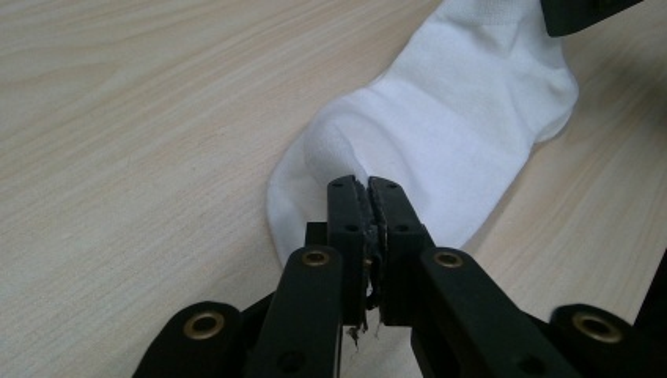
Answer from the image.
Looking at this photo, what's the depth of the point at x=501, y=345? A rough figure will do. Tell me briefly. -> The distance from the camera to the point at x=501, y=345 is 5 cm.
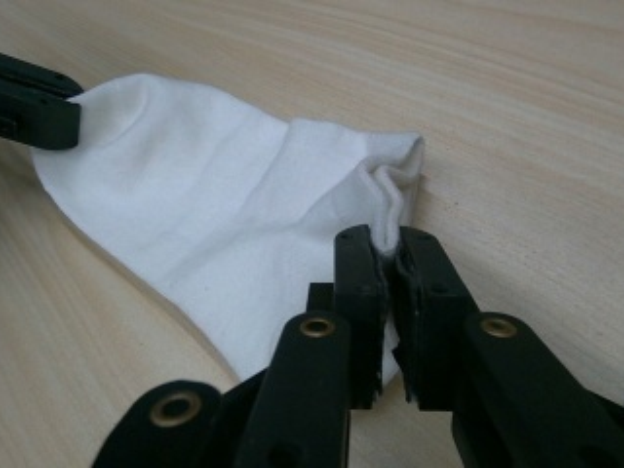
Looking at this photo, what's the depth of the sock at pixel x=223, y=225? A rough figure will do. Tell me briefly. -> The distance from the camera to the sock at pixel x=223, y=225 is 16 cm.
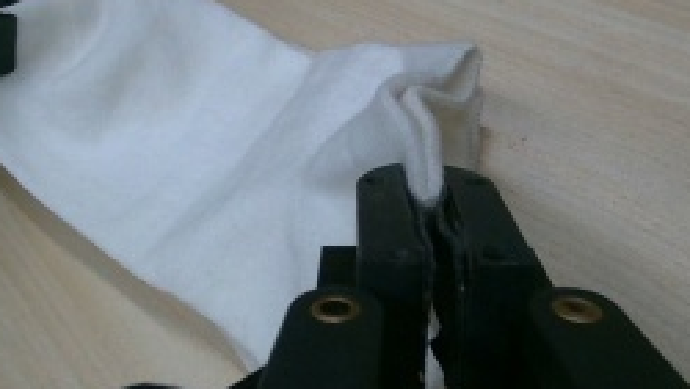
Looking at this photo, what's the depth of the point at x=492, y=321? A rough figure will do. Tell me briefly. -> The distance from the camera to the point at x=492, y=321 is 7 cm.
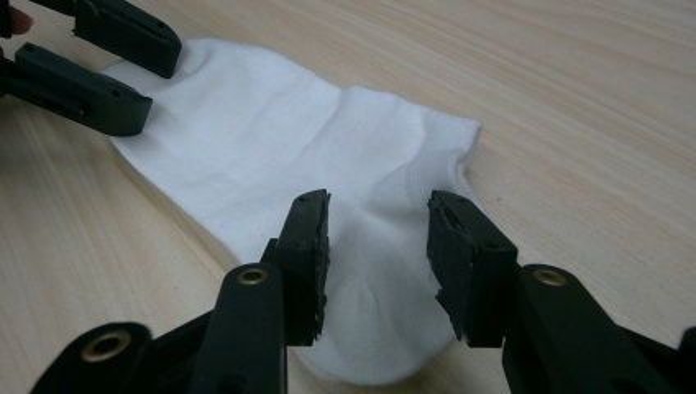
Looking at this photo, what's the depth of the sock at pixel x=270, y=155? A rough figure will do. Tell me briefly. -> The distance from the camera to the sock at pixel x=270, y=155 is 13 cm.
